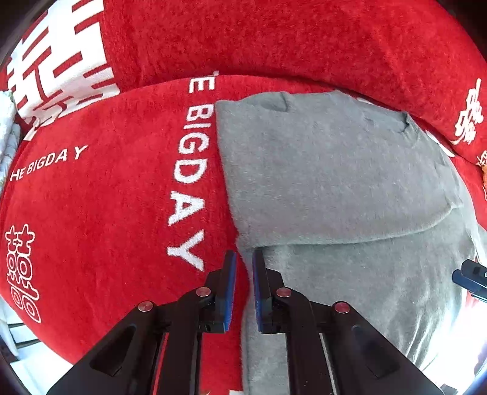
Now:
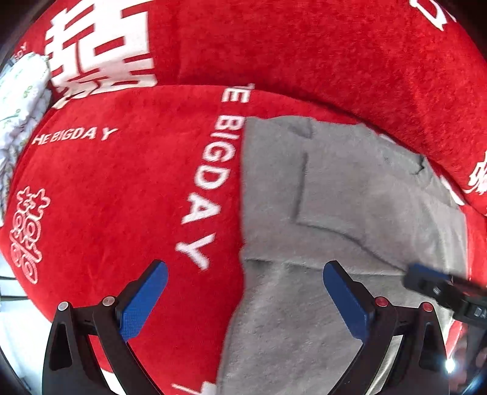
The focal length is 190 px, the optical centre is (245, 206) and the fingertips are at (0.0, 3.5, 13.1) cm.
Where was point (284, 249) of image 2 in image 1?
[283, 231]
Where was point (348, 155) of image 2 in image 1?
[330, 123]
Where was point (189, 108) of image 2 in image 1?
[156, 108]
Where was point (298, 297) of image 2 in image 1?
[310, 279]
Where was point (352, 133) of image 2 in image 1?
[329, 101]
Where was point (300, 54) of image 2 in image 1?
[260, 30]
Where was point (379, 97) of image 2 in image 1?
[349, 60]
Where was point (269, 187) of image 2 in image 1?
[253, 170]
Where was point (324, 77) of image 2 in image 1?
[289, 49]
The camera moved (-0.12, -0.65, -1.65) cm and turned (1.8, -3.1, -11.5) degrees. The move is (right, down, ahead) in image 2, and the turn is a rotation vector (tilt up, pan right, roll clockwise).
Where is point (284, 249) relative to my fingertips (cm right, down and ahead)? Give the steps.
In image 1: (283, 231)
Lens distortion: small
With the camera's turn undone = (283, 231) rotated by (-1.8, 3.1, 11.5) degrees = (287, 246)
Shift in x = 287 - 284 = 3 px, too small to triangulate
Estimated depth ~ 15.7 cm
Right of the camera ~ 3.3 cm
Down from the camera ~ 3.7 cm
From the fingertips = (right, down, depth) - fingertips = (3.3, 3.7, 15.7) - (0.0, 3.5, 13.1) = (3.3, 0.2, 2.6) cm
Between the fingers? no
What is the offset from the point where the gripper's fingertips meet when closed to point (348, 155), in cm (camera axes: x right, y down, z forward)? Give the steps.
In image 1: (330, 123)
Lens distortion: too large to triangulate
Estimated depth ~ 20.9 cm
Right of the camera ~ 13.2 cm
Down from the camera ~ -6.5 cm
From the fingertips = (right, down, depth) - fingertips = (13.2, -6.5, 20.9) - (0.0, 3.5, 13.1) = (13.2, -10.0, 7.8) cm
Between the fingers? no
